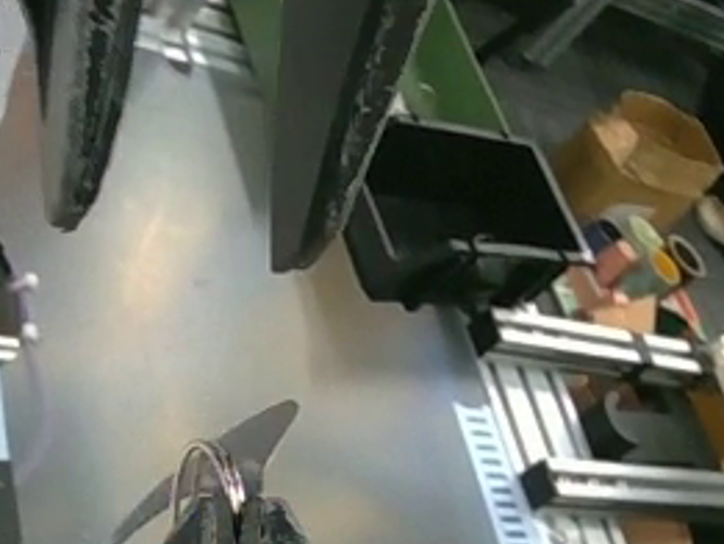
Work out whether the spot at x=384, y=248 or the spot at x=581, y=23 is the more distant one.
spot at x=581, y=23

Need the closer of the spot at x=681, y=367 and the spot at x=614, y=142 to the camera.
spot at x=681, y=367

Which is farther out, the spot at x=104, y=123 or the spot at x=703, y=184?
spot at x=703, y=184

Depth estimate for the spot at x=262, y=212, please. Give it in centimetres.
83.4

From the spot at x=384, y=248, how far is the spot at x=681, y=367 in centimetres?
31.9

